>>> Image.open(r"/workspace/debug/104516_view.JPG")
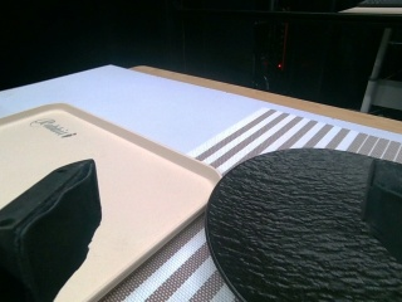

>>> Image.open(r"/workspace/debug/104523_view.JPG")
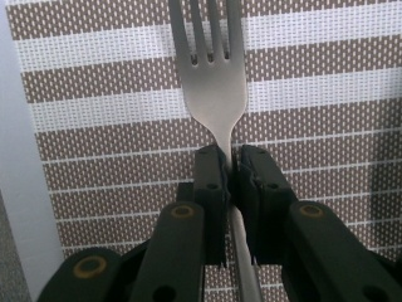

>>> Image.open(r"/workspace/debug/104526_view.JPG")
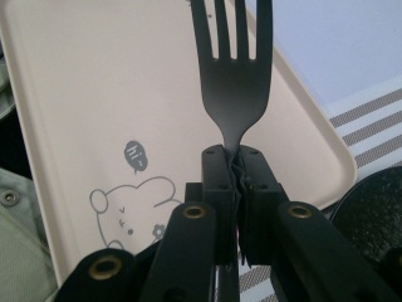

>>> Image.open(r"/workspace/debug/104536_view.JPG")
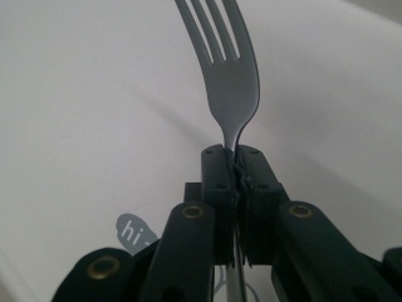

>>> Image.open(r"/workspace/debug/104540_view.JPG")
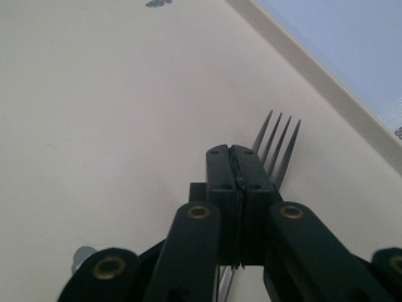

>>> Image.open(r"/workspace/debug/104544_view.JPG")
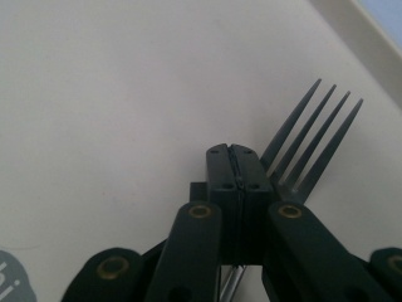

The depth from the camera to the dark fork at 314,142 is 4.4 in.
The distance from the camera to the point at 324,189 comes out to 4.4 in.
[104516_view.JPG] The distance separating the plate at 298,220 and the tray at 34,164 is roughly 11.8 in.
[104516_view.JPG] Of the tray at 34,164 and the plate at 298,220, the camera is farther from the tray.
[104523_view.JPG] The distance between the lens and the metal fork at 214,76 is 3.6 in.
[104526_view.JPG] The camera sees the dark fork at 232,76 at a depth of 3.8 in.
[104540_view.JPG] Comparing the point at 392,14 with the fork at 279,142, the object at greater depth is the point at 392,14.
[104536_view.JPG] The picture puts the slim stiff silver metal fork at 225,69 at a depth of 3.6 in.
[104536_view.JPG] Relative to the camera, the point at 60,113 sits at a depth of 7.4 in.
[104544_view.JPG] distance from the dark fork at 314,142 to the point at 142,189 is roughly 2.9 in
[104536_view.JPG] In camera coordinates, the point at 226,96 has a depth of 3.6 in.
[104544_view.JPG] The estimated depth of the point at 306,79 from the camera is 4.8 in.
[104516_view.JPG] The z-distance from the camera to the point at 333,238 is 8.1 in.
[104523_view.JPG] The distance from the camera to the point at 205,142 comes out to 4.1 in.
